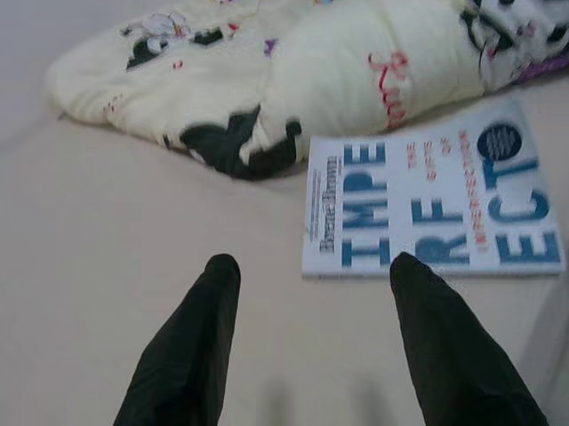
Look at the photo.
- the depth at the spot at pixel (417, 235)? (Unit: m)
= 0.302
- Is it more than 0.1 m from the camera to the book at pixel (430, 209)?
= yes
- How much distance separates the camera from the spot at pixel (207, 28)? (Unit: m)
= 0.706
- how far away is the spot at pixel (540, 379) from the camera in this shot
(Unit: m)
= 0.241
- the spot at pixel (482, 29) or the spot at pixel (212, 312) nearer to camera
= spot at pixel (212, 312)
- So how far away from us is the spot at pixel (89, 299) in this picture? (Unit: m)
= 0.359
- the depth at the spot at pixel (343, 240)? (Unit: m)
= 0.317
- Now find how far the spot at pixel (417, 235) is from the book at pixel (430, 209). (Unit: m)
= 0.028
